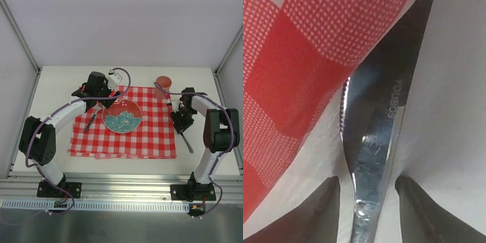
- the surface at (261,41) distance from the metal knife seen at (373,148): 5.6 cm.
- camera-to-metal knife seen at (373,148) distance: 13.4 cm.
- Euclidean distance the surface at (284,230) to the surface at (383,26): 6.0 cm.
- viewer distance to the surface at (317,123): 13.1 cm.
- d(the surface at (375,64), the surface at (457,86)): 2.8 cm.
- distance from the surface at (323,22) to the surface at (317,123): 4.5 cm.
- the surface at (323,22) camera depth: 9.6 cm.
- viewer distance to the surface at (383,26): 9.4 cm.
